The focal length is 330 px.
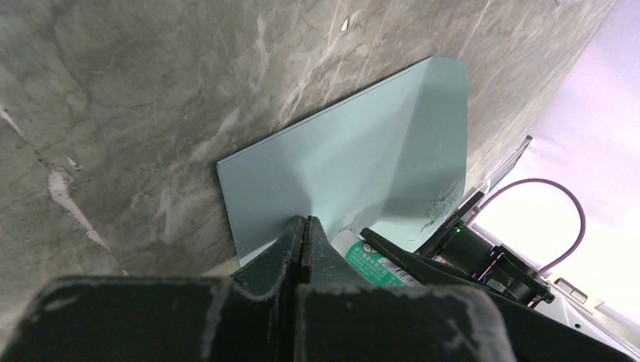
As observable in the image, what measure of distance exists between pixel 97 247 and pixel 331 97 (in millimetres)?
84

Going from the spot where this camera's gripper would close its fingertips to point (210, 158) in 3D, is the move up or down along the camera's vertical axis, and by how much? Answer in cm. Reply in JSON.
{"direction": "up", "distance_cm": 2.4}

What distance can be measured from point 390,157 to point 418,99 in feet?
0.116

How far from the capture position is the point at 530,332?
0.137 m

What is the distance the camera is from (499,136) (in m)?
0.385

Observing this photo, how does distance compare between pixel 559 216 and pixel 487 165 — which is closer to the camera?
pixel 487 165

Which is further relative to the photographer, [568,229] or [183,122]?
[568,229]

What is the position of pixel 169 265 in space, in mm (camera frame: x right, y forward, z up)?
(-50, 108, -28)

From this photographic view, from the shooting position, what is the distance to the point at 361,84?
0.405 ft

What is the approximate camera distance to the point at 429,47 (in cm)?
14.4

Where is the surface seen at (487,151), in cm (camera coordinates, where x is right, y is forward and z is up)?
(20.3, 38.9, 3.8)

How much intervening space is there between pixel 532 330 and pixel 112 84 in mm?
172

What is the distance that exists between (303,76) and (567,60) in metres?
0.466

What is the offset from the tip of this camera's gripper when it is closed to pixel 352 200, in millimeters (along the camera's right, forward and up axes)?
(24, 32, 7)

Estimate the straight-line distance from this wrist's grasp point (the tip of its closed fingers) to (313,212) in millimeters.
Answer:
9

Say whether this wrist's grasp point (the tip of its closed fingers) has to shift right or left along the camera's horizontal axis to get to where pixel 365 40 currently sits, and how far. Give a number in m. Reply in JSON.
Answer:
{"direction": "right", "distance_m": 0.022}

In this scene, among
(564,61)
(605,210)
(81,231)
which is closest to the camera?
(81,231)

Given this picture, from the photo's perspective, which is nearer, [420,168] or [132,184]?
[132,184]

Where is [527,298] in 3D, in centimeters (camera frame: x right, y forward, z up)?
(26.6, 41.3, -14.8)

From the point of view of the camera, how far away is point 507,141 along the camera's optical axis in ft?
1.470

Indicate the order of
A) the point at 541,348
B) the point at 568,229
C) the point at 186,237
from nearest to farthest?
the point at 186,237
the point at 541,348
the point at 568,229

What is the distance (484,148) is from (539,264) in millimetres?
498

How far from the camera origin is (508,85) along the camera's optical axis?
0.906ft

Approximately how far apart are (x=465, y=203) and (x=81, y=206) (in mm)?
526

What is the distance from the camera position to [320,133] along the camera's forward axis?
0.122 m

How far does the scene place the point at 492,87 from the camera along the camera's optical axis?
0.804 ft

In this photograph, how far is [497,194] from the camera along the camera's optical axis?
70.9 cm
